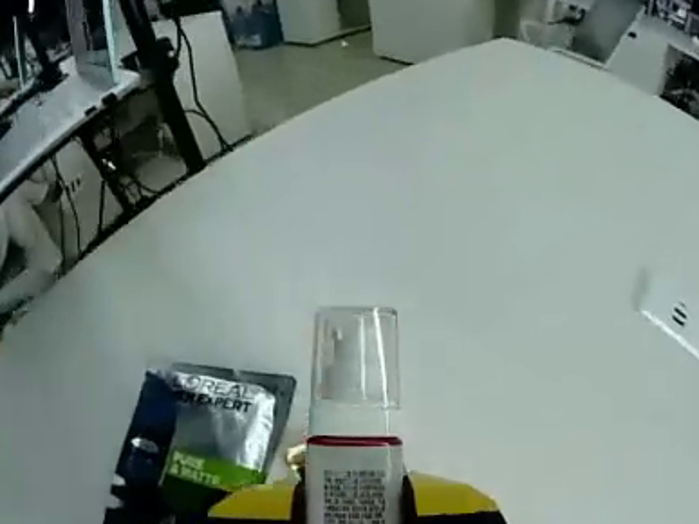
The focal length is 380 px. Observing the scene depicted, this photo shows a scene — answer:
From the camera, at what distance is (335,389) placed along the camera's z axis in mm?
107

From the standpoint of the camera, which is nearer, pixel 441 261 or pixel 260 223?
pixel 441 261

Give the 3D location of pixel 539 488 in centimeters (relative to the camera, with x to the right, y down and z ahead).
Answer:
(10.9, 12.6, 17.0)

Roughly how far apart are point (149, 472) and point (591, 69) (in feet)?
3.017

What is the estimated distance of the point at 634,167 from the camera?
1.191 ft

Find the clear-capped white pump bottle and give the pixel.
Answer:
[353,492]

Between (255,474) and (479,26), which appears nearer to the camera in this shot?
(255,474)

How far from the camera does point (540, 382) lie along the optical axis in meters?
0.215

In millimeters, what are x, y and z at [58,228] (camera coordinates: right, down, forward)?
(-1263, -194, 1318)

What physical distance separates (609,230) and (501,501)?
0.857 ft

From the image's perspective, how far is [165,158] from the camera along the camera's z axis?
1.939 meters

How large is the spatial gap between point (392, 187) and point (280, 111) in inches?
80.97

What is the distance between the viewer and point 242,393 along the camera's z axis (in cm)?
23.5

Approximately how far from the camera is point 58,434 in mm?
223

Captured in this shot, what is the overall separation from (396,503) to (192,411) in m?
0.184

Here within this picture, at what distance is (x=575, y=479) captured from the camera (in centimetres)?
16.9

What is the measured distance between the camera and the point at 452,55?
0.629m

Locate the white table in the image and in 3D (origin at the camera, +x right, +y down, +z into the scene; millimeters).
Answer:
(557,293), at (157, 20, 259)
